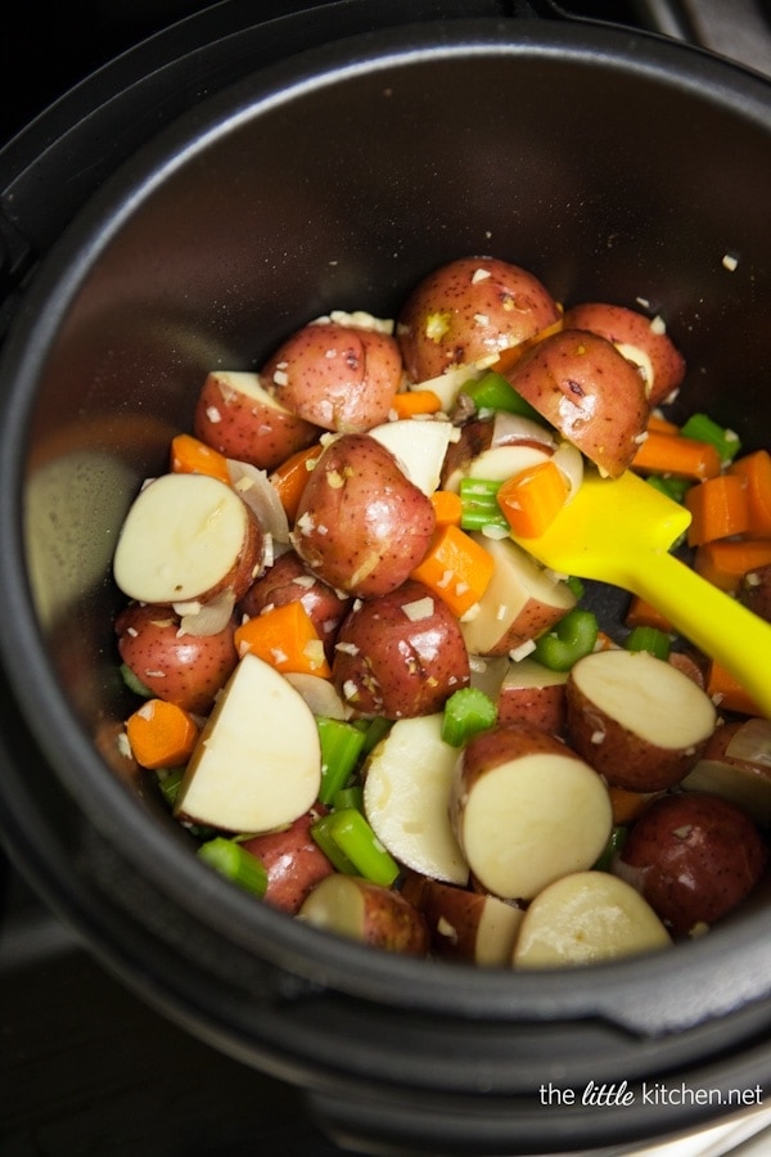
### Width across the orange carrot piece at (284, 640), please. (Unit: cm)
around 2.1 centimeters

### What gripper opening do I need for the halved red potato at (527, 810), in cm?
around 4.7 centimeters

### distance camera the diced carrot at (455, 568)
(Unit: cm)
around 48.1 centimeters

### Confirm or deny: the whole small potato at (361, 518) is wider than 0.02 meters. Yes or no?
yes

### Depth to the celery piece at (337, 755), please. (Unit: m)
around 0.469 meters

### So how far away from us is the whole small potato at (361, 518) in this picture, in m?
around 0.455 meters

